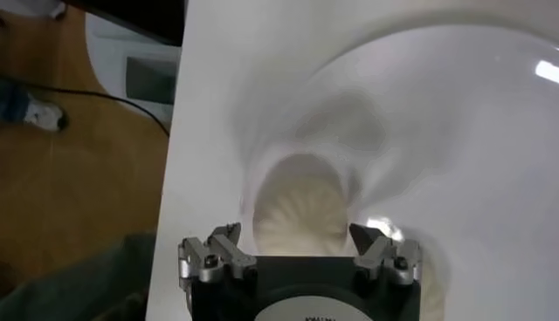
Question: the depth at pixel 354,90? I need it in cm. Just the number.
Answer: 22.7

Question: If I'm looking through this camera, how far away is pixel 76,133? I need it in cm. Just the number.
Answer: 120.3

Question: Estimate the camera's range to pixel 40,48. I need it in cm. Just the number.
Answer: 122.6

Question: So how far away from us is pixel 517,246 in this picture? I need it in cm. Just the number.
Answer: 22.6

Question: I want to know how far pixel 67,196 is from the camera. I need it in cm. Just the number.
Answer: 122.6

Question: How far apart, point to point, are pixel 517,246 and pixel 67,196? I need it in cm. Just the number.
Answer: 150.3

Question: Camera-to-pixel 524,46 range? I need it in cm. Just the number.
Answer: 19.9

